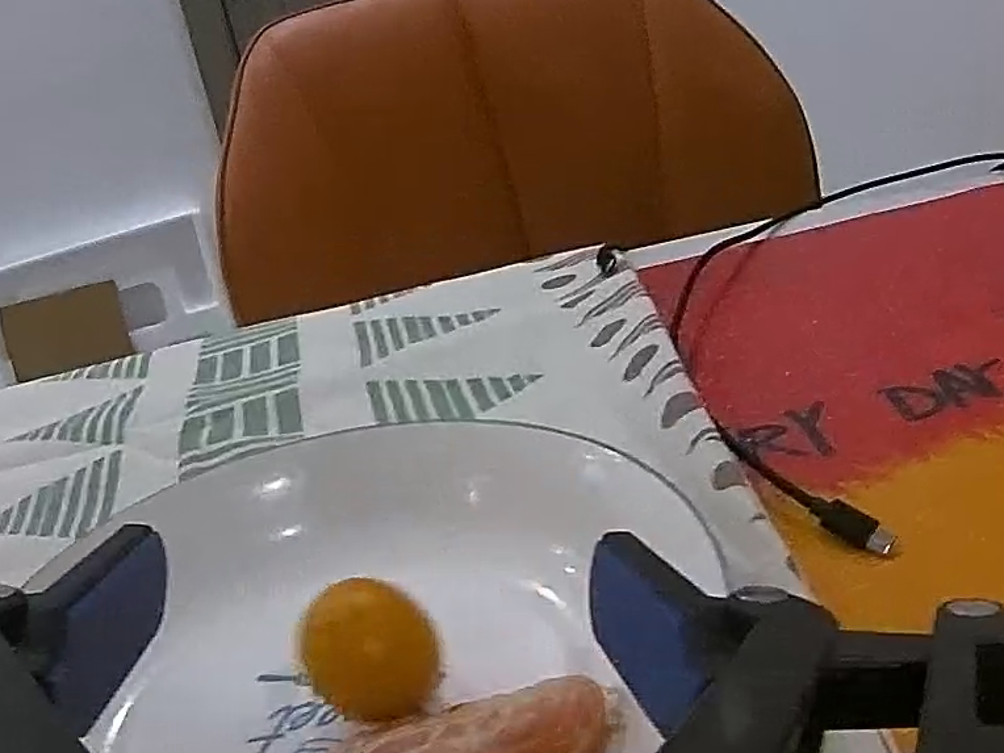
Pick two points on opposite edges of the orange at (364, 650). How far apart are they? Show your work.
Physical size ≈ 3.6 cm
Edge pixels: (301, 666), (435, 633)
Size in the image = √((435 - 301)² + (666 - 633)²) = 138 px
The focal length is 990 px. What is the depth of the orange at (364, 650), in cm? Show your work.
Depth = focal length · physical size / size in the image = 990 · 3.6 / 138 = 25.8 cm
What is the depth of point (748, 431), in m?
0.347
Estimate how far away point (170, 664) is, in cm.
28.6
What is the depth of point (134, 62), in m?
1.684
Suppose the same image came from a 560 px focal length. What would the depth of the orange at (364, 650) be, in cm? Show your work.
Depth = focal length · physical size / size in the image = 560 · 3.6 / 138 = 14.6 cm
